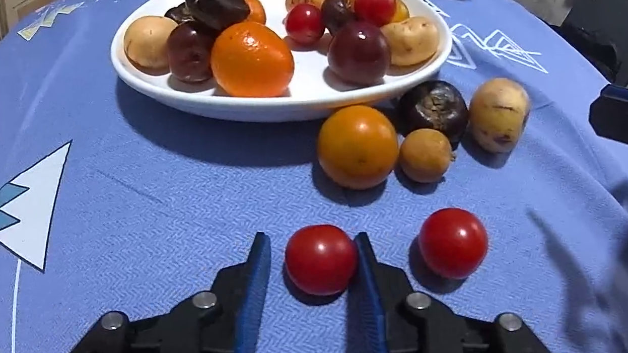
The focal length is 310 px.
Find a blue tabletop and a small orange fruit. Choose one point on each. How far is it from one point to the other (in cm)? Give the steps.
Blue tabletop: pixel (139, 188), depth ≈ 14.5 cm
Small orange fruit: pixel (426, 156), depth ≈ 13.9 cm
Offset across the image ≈ 14.5 cm
Depth offset = 14.5 - 13.9 = 0.6 cm
Total distance = sqrt(offset across the image^2 + depth offset^2) = sqrt(14.5^2 + 0.6^2) = 14.5 cm
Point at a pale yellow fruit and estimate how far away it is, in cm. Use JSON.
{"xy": [499, 115], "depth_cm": 14.6}
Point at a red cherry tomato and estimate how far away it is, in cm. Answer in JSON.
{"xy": [321, 259], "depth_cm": 10.3}
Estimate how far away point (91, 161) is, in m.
0.153
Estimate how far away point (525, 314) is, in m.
0.107
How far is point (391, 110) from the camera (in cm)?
18.4
